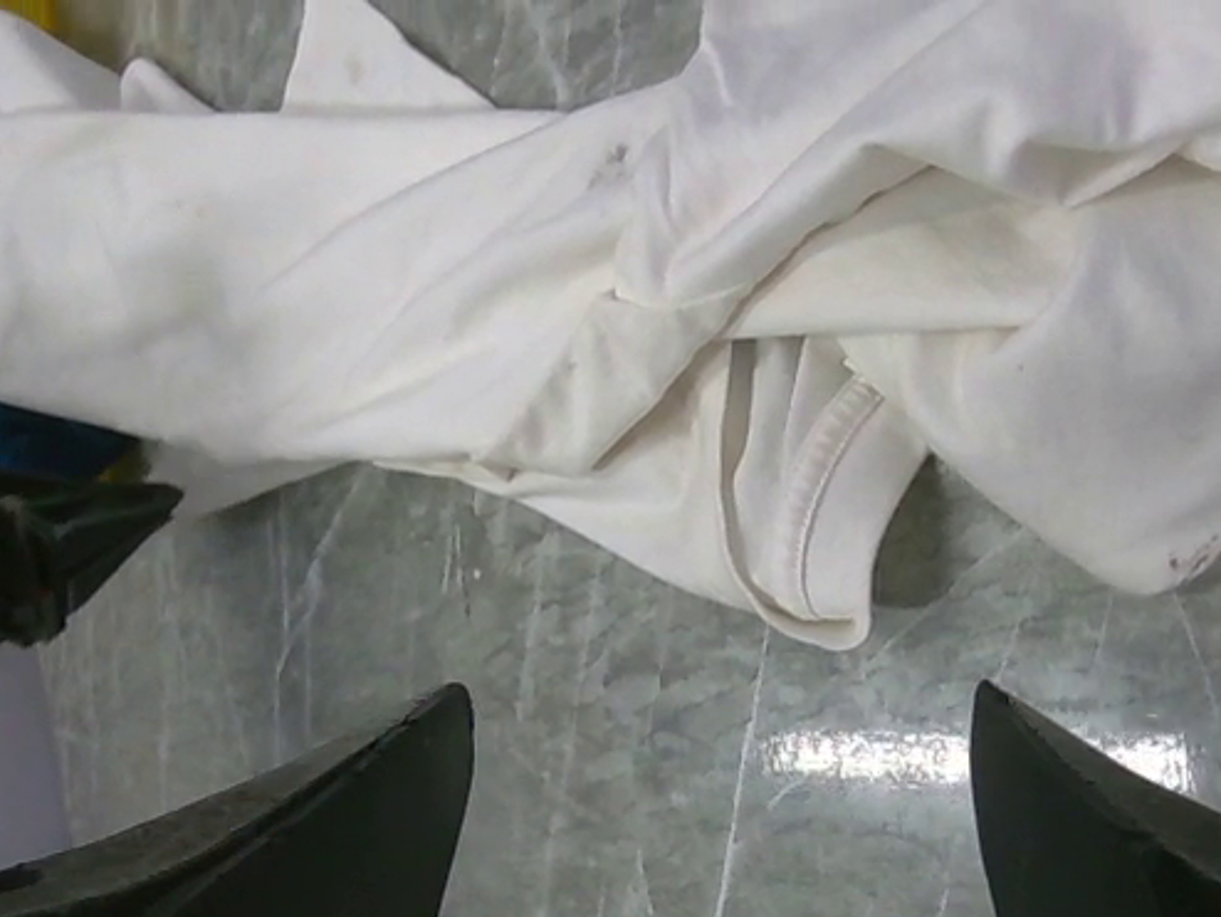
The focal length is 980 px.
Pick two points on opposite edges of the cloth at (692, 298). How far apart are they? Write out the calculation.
Real size ≈ 14.8 cm
Edges: (692, 58), (692, 589)
Size in pixels = 589 - 58 = 531 px
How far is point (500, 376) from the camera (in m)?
0.312
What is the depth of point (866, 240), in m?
0.234
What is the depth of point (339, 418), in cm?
37.1
